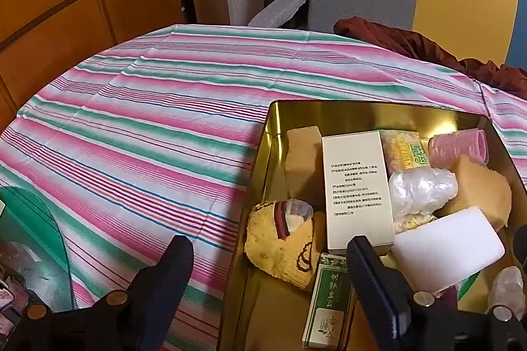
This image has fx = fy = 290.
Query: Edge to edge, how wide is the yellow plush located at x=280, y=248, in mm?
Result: Roughly 59 millimeters.
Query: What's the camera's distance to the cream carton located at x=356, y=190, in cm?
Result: Roughly 21.5 centimeters.
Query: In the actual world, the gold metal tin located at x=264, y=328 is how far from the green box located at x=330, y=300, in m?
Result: Roughly 0.063 meters.
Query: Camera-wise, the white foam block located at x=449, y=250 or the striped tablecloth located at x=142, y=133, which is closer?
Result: The white foam block.
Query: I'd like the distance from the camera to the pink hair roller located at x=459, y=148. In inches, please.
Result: Roughly 10.0 inches.
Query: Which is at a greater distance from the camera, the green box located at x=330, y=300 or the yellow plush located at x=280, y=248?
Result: The yellow plush.
